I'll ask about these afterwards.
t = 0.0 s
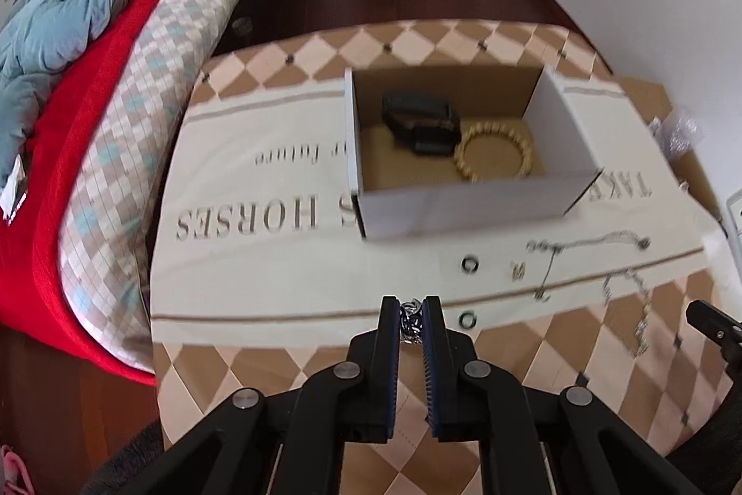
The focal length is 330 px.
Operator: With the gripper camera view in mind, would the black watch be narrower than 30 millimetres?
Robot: no
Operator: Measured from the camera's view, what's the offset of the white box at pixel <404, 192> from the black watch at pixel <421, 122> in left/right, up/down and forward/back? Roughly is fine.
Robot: 14 millimetres left, then 63 millimetres down, then 63 millimetres back
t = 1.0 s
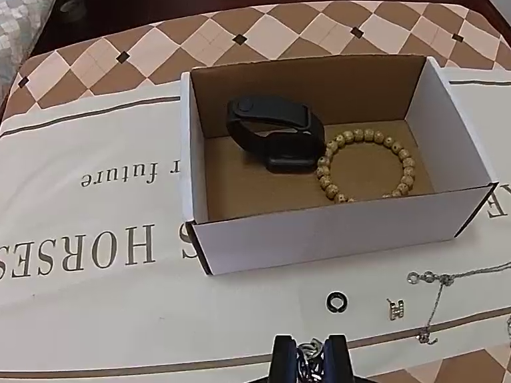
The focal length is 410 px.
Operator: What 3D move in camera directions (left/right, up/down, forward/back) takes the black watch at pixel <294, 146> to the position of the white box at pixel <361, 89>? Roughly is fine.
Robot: 50 millimetres right, then 49 millimetres up, then 12 millimetres forward
